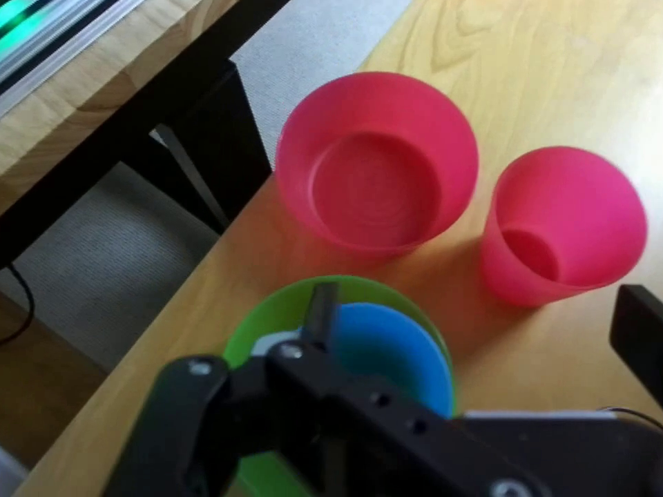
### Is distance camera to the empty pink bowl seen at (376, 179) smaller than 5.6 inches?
no

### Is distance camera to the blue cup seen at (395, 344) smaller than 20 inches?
yes

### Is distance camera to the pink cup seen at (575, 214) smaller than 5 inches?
no

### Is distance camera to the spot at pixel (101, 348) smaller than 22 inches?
no

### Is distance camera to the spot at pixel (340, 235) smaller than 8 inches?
no

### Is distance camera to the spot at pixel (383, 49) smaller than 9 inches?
no

